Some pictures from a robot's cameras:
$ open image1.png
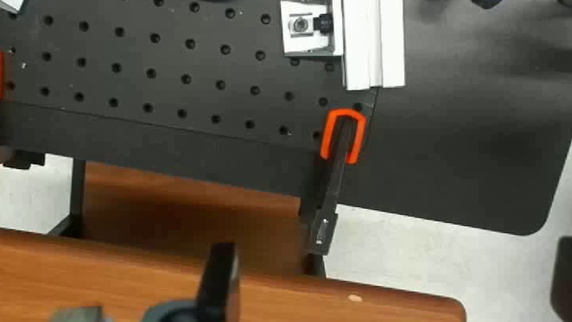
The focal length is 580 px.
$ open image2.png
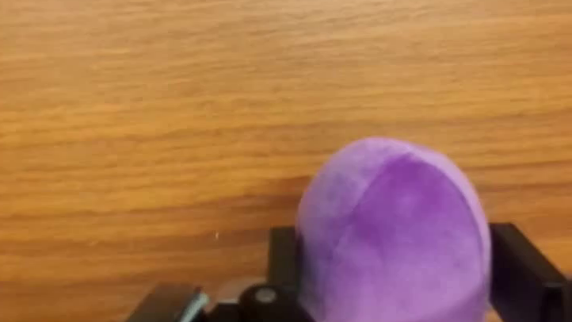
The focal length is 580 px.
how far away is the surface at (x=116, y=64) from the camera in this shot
217mm
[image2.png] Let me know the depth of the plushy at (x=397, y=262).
141mm
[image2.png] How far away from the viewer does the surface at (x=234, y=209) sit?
227mm
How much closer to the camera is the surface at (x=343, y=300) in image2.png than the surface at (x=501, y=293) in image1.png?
1171mm
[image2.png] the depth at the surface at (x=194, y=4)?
216mm
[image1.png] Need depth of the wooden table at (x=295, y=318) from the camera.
469mm
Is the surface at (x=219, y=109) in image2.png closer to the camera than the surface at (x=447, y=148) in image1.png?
yes
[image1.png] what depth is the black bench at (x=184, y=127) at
436mm
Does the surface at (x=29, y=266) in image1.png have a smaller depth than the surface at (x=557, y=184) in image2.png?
no
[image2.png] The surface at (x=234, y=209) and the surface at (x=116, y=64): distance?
69mm
